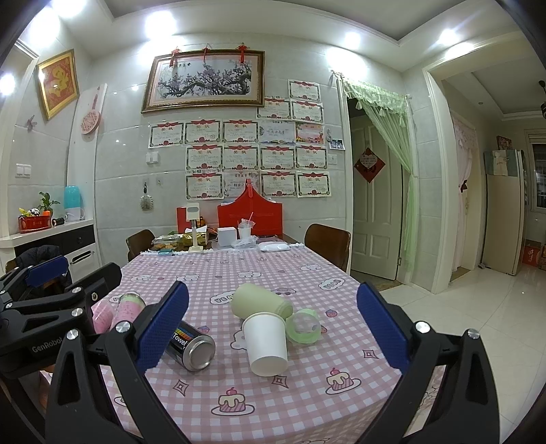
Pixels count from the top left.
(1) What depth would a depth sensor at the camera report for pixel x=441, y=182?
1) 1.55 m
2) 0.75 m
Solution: 1)
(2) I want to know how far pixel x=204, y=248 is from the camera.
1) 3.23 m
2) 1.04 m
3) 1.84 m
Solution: 2)
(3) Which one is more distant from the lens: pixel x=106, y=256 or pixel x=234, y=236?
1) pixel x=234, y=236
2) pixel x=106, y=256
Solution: 2)
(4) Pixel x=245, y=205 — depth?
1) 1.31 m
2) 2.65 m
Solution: 1)
